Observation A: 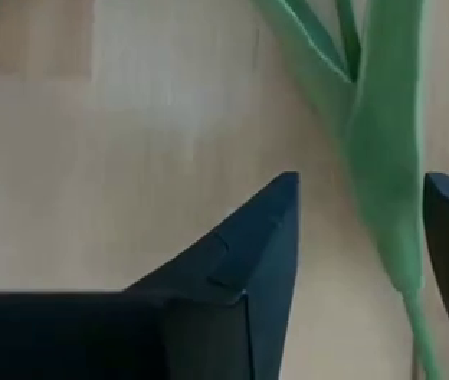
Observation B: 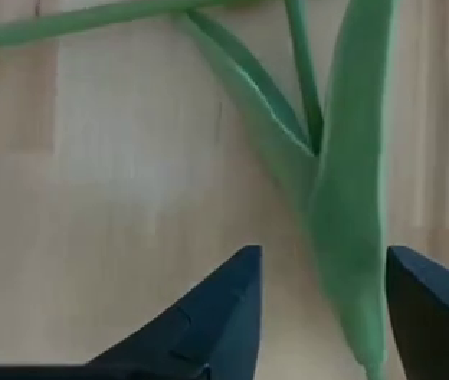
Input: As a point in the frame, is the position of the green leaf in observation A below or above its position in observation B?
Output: Above.
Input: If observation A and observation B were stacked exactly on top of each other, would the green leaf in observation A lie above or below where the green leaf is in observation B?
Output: Above.
